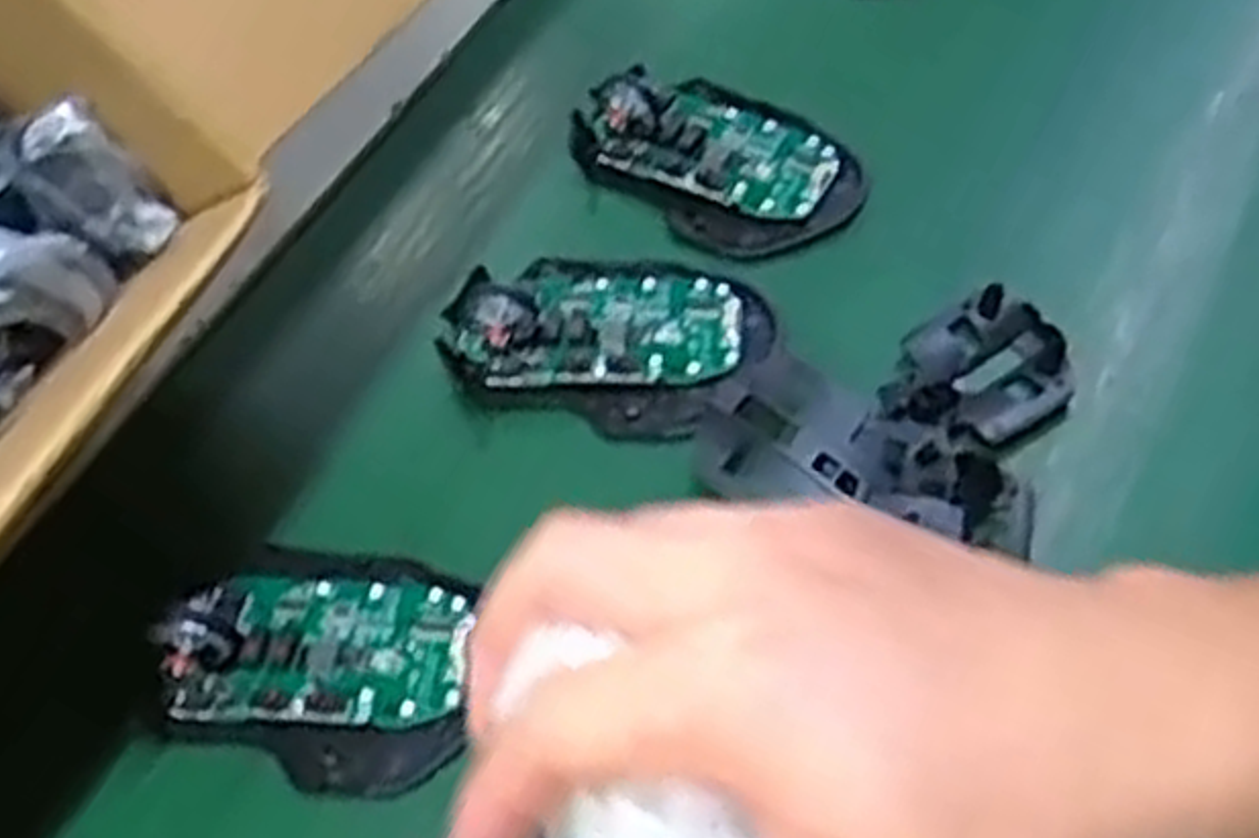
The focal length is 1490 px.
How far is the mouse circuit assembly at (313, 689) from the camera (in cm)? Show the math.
Edges: (150, 642), (466, 642)
Real span ≈ 9.6 cm
Apparent span = 466 − 150 = 316 px
Distance = focal length × real span / apparent span = 1490 × 9.6 / 316 = 45.3 cm
